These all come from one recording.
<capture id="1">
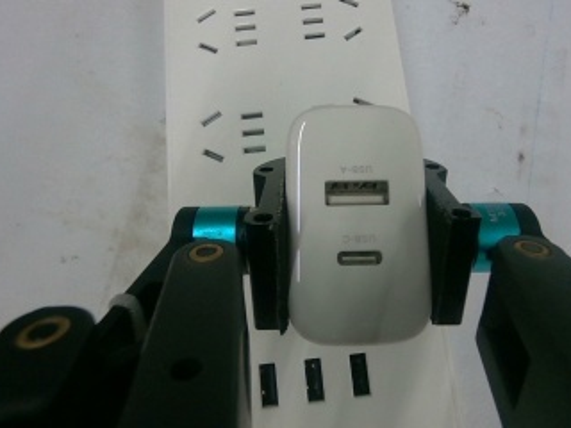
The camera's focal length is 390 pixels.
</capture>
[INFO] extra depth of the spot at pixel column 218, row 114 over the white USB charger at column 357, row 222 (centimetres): 4.7
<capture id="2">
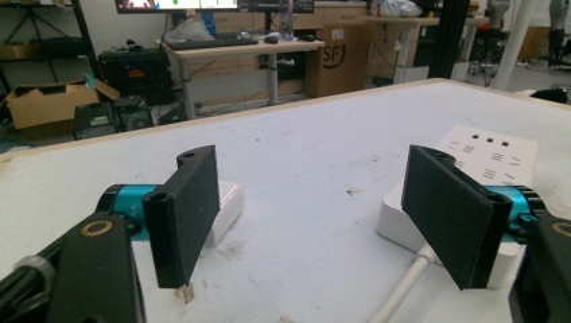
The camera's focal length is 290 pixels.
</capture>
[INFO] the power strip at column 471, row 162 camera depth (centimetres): 26.9
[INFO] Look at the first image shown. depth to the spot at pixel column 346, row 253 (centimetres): 9.2
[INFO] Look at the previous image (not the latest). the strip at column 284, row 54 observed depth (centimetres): 14.2
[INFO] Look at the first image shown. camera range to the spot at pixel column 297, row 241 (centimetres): 9.4
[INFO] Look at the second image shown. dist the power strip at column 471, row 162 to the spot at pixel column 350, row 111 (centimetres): 23.9
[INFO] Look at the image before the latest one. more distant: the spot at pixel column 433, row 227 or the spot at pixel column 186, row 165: spot at pixel column 186, row 165
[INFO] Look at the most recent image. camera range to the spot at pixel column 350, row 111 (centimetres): 48.4
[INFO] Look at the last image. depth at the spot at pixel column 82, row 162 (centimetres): 33.0
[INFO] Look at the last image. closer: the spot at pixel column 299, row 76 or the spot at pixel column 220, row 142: spot at pixel column 220, row 142
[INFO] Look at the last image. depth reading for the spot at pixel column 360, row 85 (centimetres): 293.2
